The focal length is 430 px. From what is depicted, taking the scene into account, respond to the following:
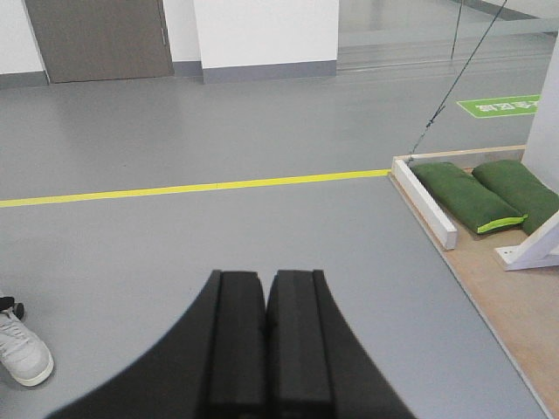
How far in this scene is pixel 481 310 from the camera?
3.978 feet

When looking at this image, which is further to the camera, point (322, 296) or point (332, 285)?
point (332, 285)

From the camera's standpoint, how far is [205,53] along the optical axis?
9.650 ft

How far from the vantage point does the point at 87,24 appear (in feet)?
9.911

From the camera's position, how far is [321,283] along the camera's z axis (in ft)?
0.474

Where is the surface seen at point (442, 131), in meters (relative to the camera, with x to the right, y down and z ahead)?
(0.904, -0.307, 2.246)

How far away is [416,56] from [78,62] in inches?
97.96

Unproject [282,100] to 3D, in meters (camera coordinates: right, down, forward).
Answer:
(0.091, -0.562, 2.699)

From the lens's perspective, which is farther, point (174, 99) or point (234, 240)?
point (174, 99)

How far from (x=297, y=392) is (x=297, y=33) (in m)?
3.044

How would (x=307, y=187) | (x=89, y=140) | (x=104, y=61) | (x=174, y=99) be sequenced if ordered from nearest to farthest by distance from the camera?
1. (x=307, y=187)
2. (x=89, y=140)
3. (x=174, y=99)
4. (x=104, y=61)

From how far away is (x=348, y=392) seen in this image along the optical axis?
85mm

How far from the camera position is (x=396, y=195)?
1.743 metres

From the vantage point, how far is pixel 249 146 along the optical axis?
2191 millimetres

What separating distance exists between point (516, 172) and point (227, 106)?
5.371ft

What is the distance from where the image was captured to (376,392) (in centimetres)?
8.7

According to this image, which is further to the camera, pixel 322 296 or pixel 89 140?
pixel 89 140

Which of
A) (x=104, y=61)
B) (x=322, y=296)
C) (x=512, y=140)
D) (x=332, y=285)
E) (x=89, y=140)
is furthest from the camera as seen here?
(x=104, y=61)

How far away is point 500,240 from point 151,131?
1.786 m

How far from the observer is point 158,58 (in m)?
3.166

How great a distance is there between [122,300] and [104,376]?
274mm

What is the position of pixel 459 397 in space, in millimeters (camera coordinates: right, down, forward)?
(447, 484, 1012)

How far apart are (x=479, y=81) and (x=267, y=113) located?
4.637ft
